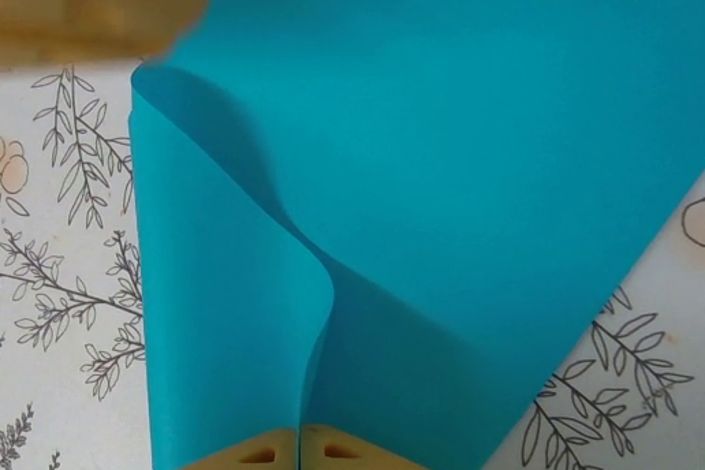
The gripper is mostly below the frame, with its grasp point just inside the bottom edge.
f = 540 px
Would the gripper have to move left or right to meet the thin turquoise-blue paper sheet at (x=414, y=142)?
Right
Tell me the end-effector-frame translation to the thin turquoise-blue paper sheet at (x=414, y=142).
Right by 0.020 m, then up by 0.048 m, then forward by 0.025 m
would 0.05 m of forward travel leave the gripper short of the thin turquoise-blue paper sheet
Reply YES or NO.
NO
